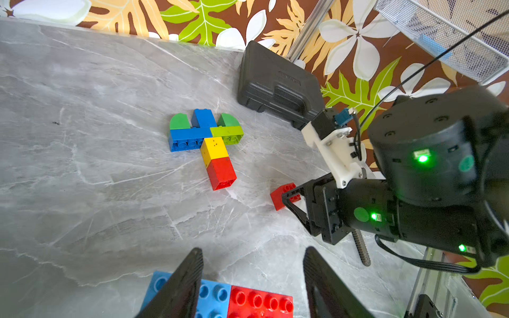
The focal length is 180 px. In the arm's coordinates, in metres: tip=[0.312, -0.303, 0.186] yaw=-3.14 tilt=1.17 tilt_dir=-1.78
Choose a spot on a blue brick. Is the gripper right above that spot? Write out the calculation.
Blue brick: at (212, 294)
Spot straight below the gripper: (191, 283)
Offset right in the image ≈ 0.001 m
Offset up in the image ≈ -0.013 m
Image right, in the arm's axes = (cos(yaw), sin(yaw)) = (cos(-3.14), sin(-3.14)) = (-1.000, -0.002)
Image up, in the arm's axes = (-sin(yaw), cos(yaw)) = (0.002, -1.000)
Move = offset right × image right + offset up × image up = 0.001 × (-1.000, -0.002) + (-0.013) × (0.002, -1.000) = (-0.001, 0.013) m
New position = tip + move = (0.312, -0.303) + (-0.001, 0.013) = (0.311, -0.290) m
Distance to move = √((-0.001)² + 0.013²) = 0.013 m
Lined up (within 0.02 m)? 0.013 < 0.02, so yes
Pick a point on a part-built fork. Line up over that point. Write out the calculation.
Part-built fork: at (205, 138)
Spot straight below the gripper: (191, 283)
Offset right in the image ≈ -0.024 m, ignoring height (the point only appears right of the landing spot because of the viewpoint)
Offset up in the image ≈ 0.184 m
Image right, in the arm's axes = (cos(yaw), sin(yaw)) = (cos(-3.14), sin(-3.14)) = (-1.000, -0.002)
Image up, in the arm's axes = (-sin(yaw), cos(yaw)) = (0.002, -1.000)
Move = offset right × image right + offset up × image up = -0.024 × (-1.000, -0.002) + 0.184 × (0.002, -1.000) = (0.024, -0.184) m
New position = tip + move = (0.312, -0.303) + (0.024, -0.184) = (0.336, -0.487) m
Distance to move = √(0.024² + (-0.184)²) = 0.186 m
Lined up to begin with (within 0.02 m)? 0.186 ≥ 0.02, so no
